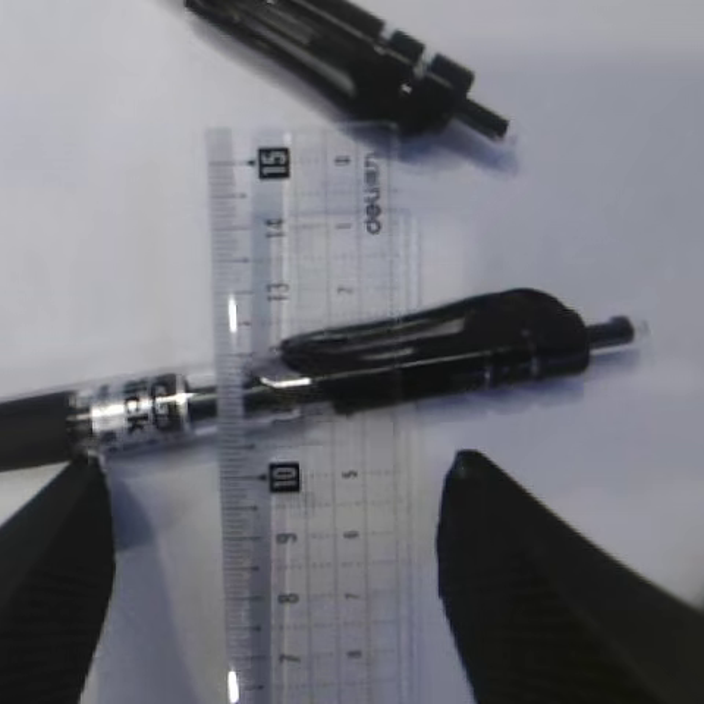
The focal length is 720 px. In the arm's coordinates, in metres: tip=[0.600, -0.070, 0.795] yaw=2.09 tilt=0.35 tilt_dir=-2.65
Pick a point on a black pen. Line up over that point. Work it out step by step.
Black pen: pixel (248, 387)
Going straight down, the gripper lands at: (270, 468)
Gap right in the picture ≈ -0.003 m
Gap up in the picture ≈ 0.015 m
Picture right, in the arm's axes = (cos(yaw), sin(yaw)) = (cos(2.09), sin(2.09)) = (-0.496, 0.868)
Picture up, in the arm's axes = (-sin(yaw), cos(yaw)) = (-0.868, -0.496)
Move = gap right × picture right + gap up × picture up = -0.003 × (-0.496, 0.868) + 0.015 × (-0.868, -0.496) = (-0.012, -0.010) m
Target = tip + move = (0.600, -0.070) + (-0.012, -0.010) = (0.588, -0.080) m
Length of the move = √((-0.012)² + (-0.010)²) = 0.016 m
Lined up before the move (within 0.02 m)? 0.016 < 0.02, so yes
